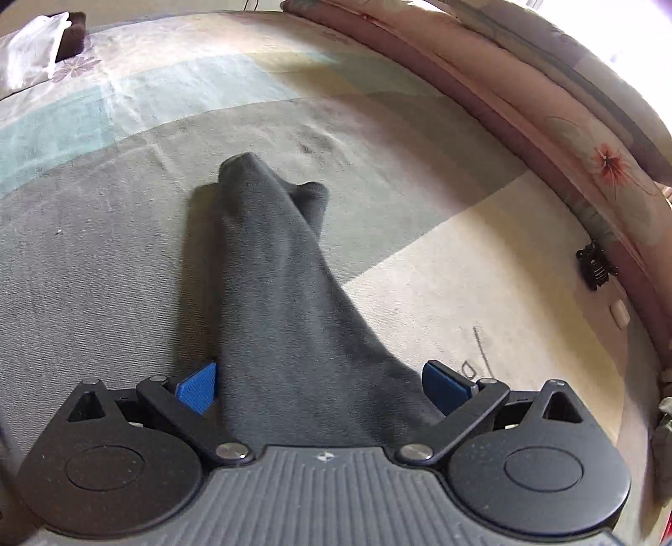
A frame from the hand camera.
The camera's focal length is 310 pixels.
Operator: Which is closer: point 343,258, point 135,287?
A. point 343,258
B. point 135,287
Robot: B
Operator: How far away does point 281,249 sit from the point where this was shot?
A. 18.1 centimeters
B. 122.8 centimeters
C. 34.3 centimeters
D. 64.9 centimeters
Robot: A
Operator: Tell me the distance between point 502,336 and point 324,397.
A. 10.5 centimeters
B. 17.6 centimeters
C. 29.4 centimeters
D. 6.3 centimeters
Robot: B
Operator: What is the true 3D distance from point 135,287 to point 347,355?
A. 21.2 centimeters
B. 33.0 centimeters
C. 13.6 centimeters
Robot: C
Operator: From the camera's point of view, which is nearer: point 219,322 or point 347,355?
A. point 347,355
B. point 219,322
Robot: B
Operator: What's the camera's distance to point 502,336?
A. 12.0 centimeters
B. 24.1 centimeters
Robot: B
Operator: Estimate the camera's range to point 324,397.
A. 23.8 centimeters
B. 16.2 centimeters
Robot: B
